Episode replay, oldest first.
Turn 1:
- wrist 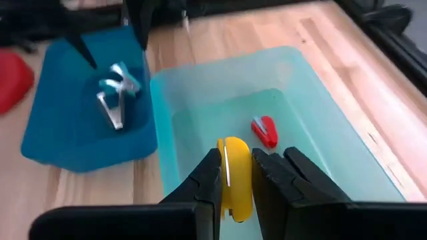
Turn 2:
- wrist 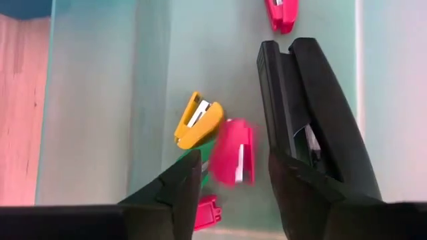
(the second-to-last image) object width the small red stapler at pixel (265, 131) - 0.026 m
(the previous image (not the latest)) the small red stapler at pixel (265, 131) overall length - 0.041 m
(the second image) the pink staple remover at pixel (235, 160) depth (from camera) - 0.129 m
